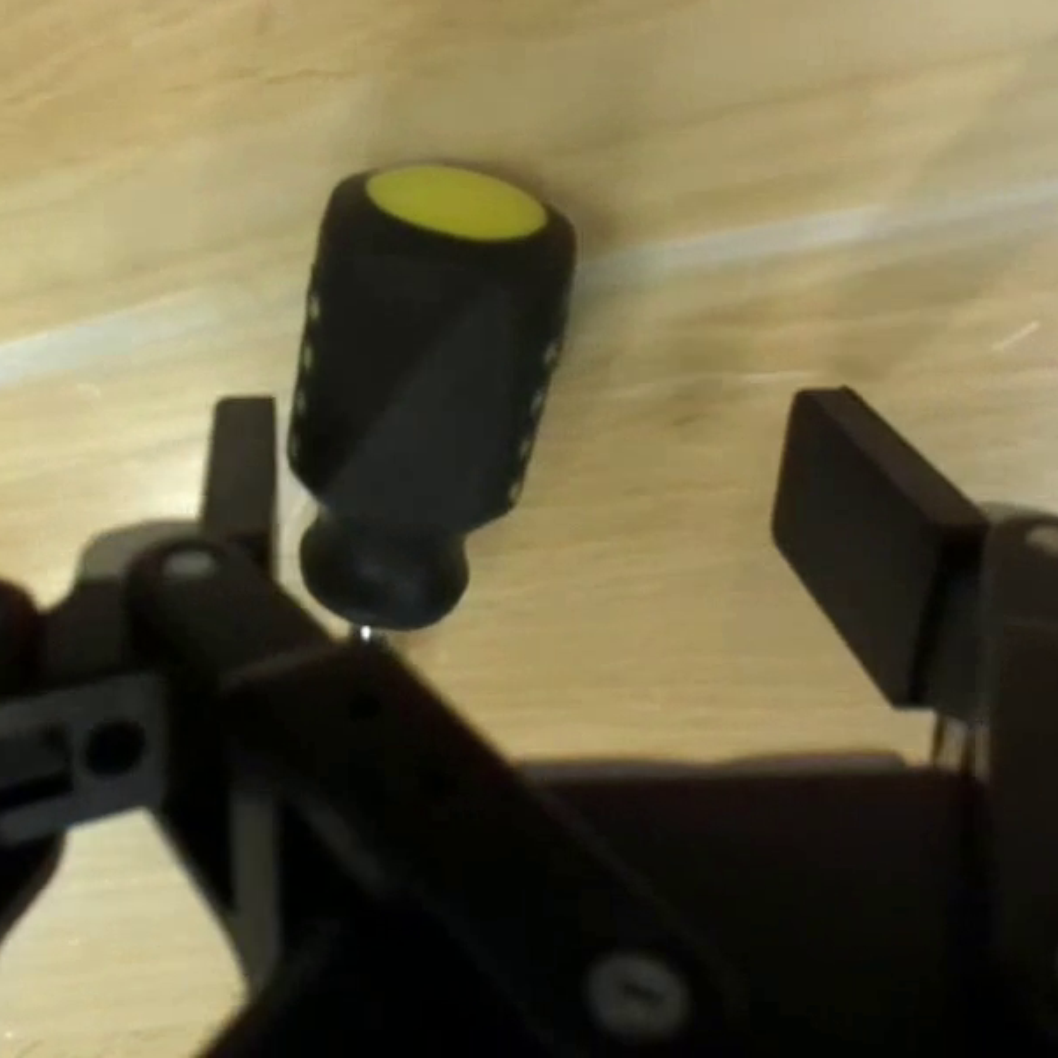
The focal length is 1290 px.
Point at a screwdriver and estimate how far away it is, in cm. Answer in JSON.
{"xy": [429, 345], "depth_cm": 15.0}
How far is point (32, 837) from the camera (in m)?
0.109
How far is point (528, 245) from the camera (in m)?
0.150
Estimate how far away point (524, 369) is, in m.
0.154
